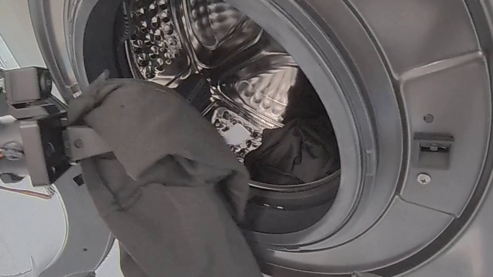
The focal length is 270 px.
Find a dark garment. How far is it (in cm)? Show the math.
Pixel: (168, 192)
Edge pixels: (101, 215), (247, 176)
Size in pixels = √((247 − 101)² + (215 − 176)²) = 151 px
True size ≈ 13.2 cm
Distance from the camera = focal length × true size / size in pixels = 270 × 13.2 / 151 = 23.6 cm
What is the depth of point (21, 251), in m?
0.371
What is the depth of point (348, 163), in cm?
15.6
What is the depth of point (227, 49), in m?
0.525
